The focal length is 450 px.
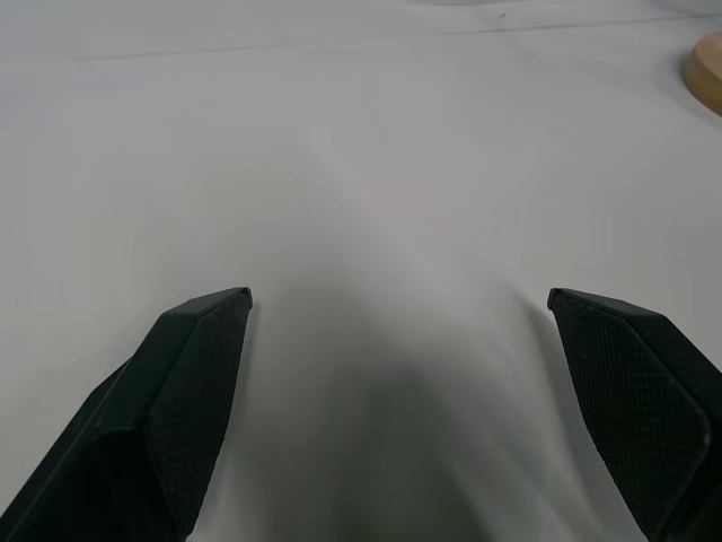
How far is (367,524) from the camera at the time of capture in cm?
8.4

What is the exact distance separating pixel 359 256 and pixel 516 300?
4.5 cm

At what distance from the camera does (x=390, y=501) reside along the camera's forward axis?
8.7 centimetres

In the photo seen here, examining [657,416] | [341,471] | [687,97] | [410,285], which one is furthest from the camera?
[687,97]

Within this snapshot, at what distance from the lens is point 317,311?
11.4 centimetres

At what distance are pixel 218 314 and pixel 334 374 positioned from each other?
0.034 m

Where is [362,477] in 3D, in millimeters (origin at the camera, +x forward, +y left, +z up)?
(89, 0, -41)

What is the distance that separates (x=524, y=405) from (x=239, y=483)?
0.207 feet

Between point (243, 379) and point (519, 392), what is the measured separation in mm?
63

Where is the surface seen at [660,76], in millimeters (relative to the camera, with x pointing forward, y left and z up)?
(242, -164, 107)

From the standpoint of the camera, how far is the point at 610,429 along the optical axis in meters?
0.076

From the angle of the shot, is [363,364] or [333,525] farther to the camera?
[363,364]

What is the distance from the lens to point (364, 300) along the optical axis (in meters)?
0.117

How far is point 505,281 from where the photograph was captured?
125 millimetres

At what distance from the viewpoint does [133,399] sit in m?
0.059

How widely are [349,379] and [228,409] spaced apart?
0.102ft

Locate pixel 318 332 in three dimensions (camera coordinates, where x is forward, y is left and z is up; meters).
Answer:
(0.110, 0.010, -0.015)

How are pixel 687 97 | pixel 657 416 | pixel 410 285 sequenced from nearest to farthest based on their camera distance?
pixel 657 416 < pixel 410 285 < pixel 687 97

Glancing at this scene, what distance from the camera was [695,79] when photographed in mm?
225

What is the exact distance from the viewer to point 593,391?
83mm

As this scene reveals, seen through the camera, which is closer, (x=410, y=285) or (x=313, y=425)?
(x=313, y=425)

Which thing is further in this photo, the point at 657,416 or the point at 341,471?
the point at 341,471

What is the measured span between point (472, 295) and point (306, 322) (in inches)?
1.78
